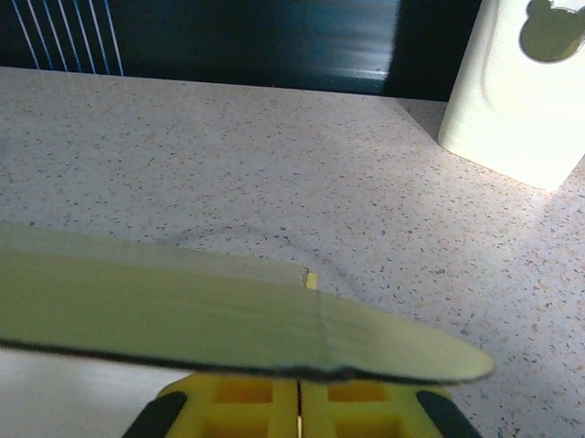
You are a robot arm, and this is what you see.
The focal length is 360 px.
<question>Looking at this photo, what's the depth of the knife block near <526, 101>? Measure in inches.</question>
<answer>11.2 in or so.</answer>
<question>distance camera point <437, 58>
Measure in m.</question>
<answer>It's 0.442 m away.</answer>
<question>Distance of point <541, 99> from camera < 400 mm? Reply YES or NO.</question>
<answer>YES.</answer>
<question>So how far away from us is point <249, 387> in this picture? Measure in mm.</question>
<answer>I'd say 72 mm.</answer>
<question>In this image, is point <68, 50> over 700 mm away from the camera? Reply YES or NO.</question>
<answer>NO.</answer>
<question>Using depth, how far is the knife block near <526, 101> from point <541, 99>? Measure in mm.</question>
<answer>It comes to 11 mm.</answer>
